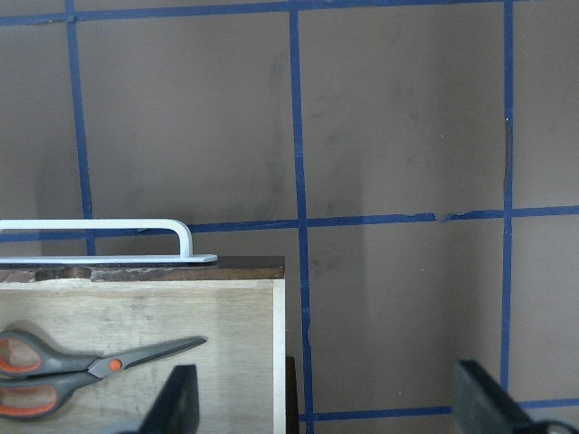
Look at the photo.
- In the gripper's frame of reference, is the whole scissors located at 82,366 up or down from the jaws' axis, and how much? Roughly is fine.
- 9 cm down.
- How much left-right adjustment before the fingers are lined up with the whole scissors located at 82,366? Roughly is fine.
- 20 cm left.
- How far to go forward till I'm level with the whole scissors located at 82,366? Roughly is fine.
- About 20 cm.
